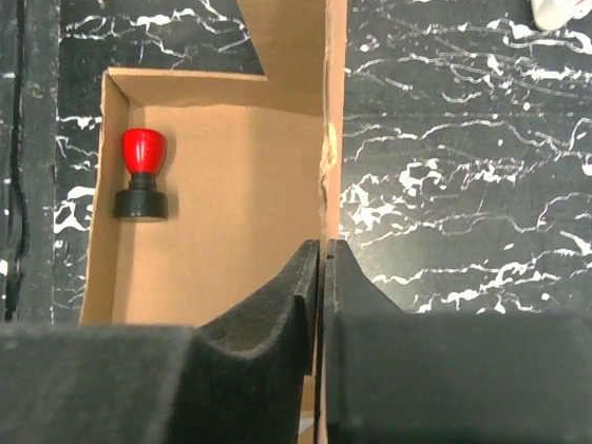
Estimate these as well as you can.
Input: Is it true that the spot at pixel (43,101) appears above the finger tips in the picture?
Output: yes
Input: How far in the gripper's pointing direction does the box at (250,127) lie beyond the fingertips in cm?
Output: 23.6
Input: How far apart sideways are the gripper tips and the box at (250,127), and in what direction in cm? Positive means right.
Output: -7.6
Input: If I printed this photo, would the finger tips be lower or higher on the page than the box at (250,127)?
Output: lower
